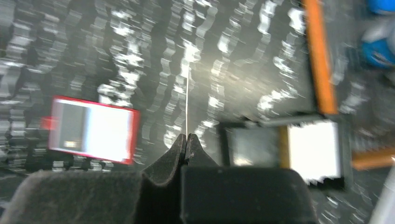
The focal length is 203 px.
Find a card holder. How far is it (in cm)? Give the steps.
Position in the image: (93, 128)
Edges: (42, 120), (136, 137)
Size in pixels = sqrt((136 - 42)**2 + (137 - 120)**2) = 96 px
Physical size ~ 18.5 cm
Distance from the camera = focal length * physical size / size in pixels = 203 * 18.5 / 96 = 39.1 cm
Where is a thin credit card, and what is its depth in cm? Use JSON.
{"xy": [187, 98], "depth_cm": 35.8}
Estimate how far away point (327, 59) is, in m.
0.325
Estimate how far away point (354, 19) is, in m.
0.319
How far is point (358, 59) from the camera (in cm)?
32.7
